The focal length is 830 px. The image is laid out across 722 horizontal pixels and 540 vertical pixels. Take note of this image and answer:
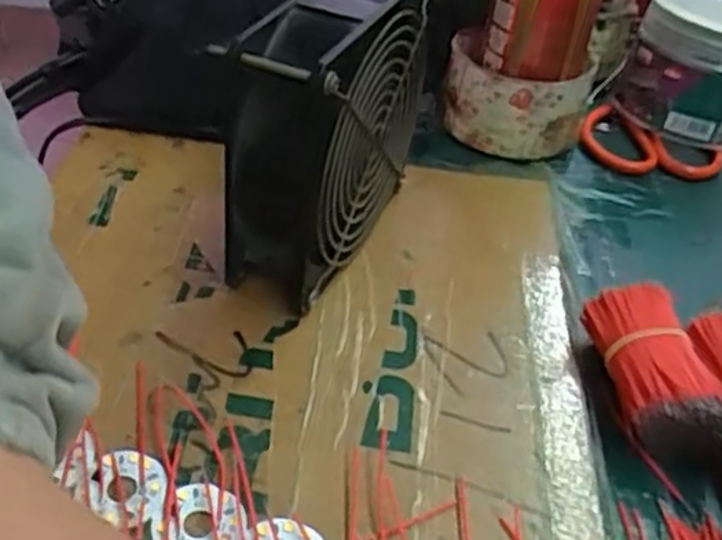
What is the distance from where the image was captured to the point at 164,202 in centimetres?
42.0

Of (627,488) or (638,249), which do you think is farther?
(638,249)

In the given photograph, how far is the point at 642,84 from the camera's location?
0.509 meters

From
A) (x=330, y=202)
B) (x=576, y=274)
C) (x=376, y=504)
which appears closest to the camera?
(x=376, y=504)

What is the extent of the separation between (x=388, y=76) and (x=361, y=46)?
3.4 cm

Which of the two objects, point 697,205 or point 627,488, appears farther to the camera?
point 697,205

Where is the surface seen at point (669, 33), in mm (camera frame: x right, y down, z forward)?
(178, -137, 493)

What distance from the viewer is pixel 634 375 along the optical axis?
1.074 ft

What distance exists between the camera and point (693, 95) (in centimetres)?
48.6

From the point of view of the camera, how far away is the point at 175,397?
32.0cm

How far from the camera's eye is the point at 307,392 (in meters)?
0.332

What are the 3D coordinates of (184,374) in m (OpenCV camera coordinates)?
(-0.071, 0.042, 0.334)

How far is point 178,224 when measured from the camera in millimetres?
404

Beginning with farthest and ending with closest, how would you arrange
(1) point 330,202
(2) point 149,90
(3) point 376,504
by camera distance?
(2) point 149,90 > (1) point 330,202 > (3) point 376,504

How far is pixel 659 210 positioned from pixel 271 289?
8.78 inches

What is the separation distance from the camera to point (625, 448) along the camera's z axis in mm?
330

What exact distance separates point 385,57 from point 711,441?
19.1 cm

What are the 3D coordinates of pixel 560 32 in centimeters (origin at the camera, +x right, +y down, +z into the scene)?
(10.8, -13.0, 45.9)

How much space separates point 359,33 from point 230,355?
0.458ft

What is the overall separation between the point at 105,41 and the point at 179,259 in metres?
0.172

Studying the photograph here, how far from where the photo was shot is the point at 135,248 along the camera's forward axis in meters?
0.392

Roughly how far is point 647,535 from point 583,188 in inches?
8.71
